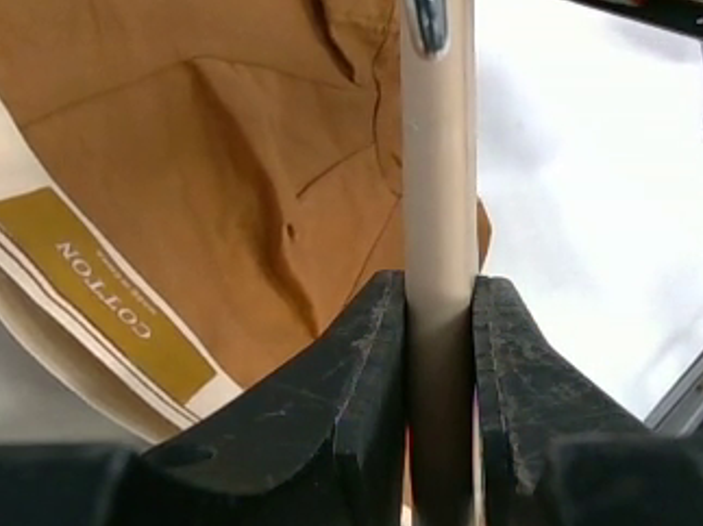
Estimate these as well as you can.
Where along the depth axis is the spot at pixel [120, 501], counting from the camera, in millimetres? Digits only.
39
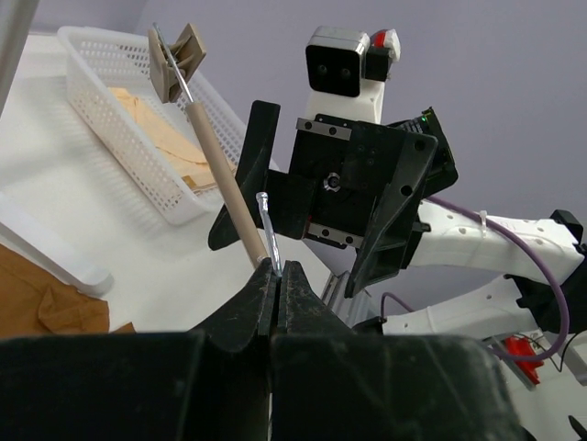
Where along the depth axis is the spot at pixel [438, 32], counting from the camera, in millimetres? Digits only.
615
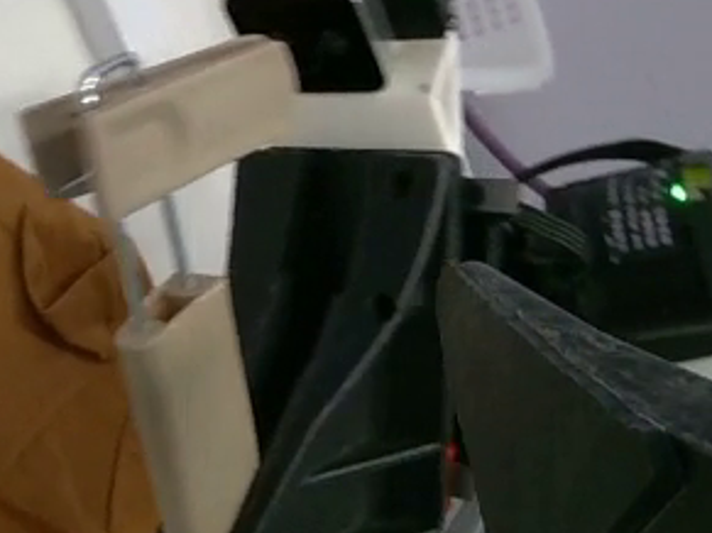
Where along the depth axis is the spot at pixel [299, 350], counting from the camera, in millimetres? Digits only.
248
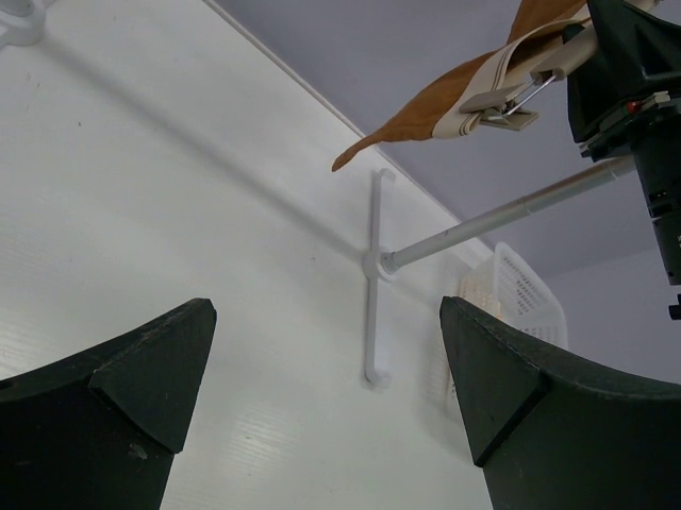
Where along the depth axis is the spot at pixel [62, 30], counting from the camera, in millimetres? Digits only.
438
